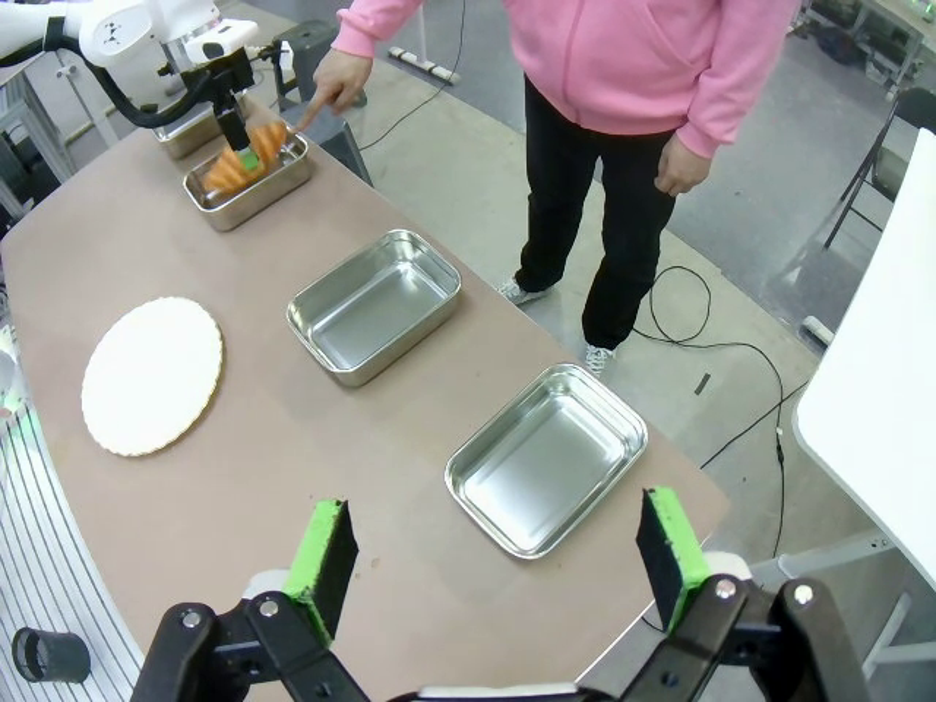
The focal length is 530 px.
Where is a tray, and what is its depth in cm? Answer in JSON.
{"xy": [544, 461], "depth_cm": 54.6}
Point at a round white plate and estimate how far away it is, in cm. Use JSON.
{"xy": [154, 366], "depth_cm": 60.1}
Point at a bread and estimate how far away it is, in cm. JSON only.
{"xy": [228, 176], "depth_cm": 68.1}
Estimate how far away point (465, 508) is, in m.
0.491
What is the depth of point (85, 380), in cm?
58.4
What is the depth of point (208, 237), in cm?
71.3
